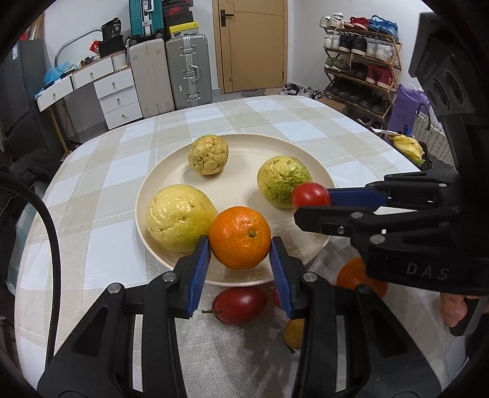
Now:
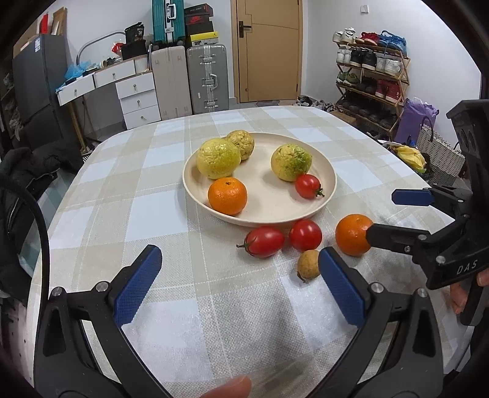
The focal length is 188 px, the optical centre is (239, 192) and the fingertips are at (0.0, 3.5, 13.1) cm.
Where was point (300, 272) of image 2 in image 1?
[288, 342]
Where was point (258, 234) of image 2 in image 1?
[231, 300]
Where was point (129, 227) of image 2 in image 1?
[87, 269]
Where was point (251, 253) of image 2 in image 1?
[223, 321]
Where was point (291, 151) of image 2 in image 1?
[283, 170]
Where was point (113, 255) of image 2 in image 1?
[74, 304]
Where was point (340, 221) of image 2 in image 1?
[342, 269]
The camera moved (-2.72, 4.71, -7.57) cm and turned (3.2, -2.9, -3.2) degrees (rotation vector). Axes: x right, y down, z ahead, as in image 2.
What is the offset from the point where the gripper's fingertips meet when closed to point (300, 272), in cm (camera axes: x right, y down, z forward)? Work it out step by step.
Match in image 1: (288, 342)
Lens distortion: too large to triangulate
Estimated depth ≈ 18.0 cm
Right of the camera ≈ 6.5 cm
Down from the camera ≈ 8.6 cm
From the fingertips = (right, down, depth) - fingertips = (6.5, 8.6, 18.0) - (0.0, 3.5, 13.1) = (6.5, 5.1, 4.9) cm
Would closing now pinch that exact spot? no
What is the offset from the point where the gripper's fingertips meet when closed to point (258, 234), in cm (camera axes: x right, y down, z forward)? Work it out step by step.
Match in image 1: (231, 300)
Lens distortion: too large to triangulate
Estimated depth ≈ 20.3 cm
Right of the camera ≈ 2.1 cm
Down from the camera ≈ 4.7 cm
From the fingertips = (right, down, depth) - fingertips = (2.1, 4.7, 20.3) - (0.0, 3.5, 13.1) = (2.1, 1.2, 7.2) cm
Would closing now pinch that exact spot? no
